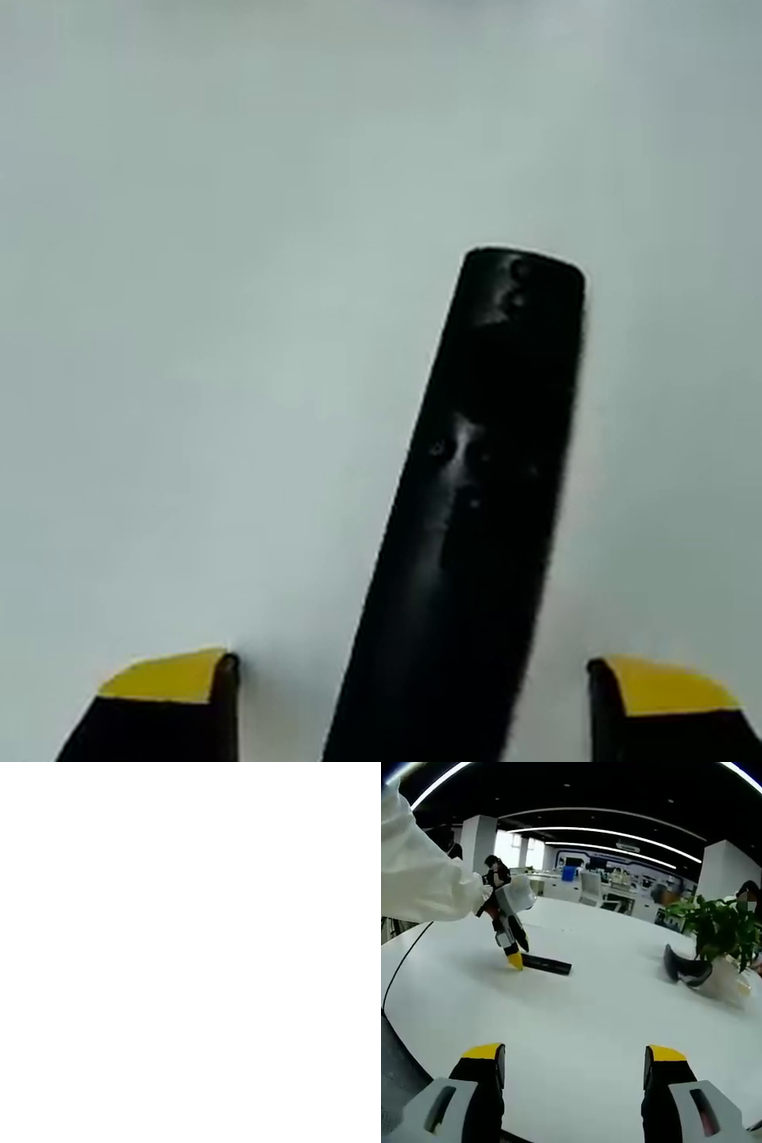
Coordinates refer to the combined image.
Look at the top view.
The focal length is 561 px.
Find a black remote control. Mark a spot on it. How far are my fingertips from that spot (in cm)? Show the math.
Where the fingertips would meet: at (414, 596), depth ≈ 12.4 cm
Black remote control: at (455, 524), depth ≈ 13.1 cm
Ahead = object depth - fingertip depth = 13.1 - 12.4 = 0.7 cm
Right of the fingertips ≈ 1.0 cm
Down from the fingertips ≈ -1.6 cm
Straight-line distance = sqrt(ahead^2 + right^2 + down^2) = sqrt(0.7^2 + 1.0^2 + (-1.6)^2) = 2.0 cm
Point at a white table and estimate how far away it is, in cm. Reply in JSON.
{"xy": [130, 257], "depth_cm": 18.9}
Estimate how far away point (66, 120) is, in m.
0.24
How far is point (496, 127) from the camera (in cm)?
22.1
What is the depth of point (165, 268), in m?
0.19
